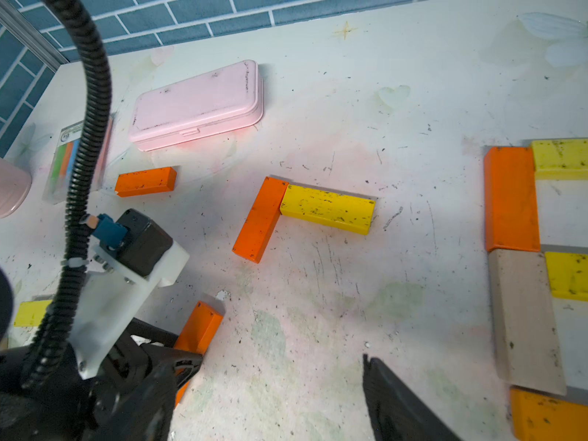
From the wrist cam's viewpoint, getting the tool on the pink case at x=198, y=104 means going up.
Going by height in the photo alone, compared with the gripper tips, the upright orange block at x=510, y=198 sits higher.
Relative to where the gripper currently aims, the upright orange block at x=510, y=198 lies 8.0 inches to the right and 0.7 inches up.
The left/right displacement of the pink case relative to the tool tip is 3.6 inches to the left.
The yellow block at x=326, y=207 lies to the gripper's right.
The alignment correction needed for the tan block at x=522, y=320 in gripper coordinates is 7.2 inches to the right and 1.8 inches down.
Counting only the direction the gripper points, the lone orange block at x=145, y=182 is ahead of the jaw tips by 10.6 inches.
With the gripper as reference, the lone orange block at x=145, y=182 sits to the left.
